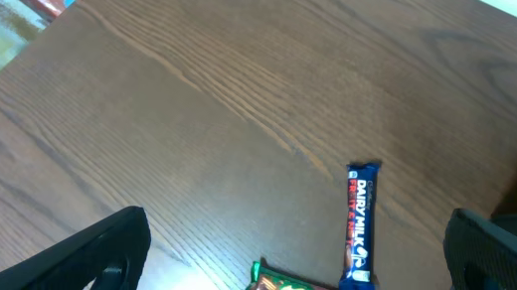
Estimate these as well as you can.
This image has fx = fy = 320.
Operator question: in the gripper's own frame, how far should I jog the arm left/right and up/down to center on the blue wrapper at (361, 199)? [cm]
7.9 cm to the right, 18.5 cm down

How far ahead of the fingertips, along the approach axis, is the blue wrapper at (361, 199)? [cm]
22.1 cm

